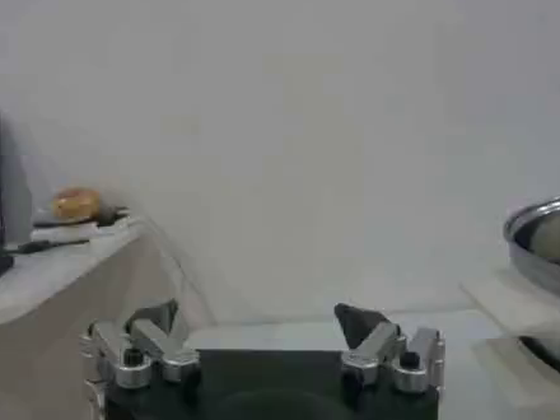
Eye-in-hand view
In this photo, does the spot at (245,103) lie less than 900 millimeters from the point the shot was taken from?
Yes.
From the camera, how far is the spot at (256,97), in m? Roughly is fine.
0.68 meters.
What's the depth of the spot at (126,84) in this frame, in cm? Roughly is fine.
71 centimeters.
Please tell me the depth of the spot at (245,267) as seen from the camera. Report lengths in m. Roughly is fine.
0.74 meters.
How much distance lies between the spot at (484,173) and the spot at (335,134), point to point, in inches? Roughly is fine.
9 inches.
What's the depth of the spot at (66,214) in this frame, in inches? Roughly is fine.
26 inches.
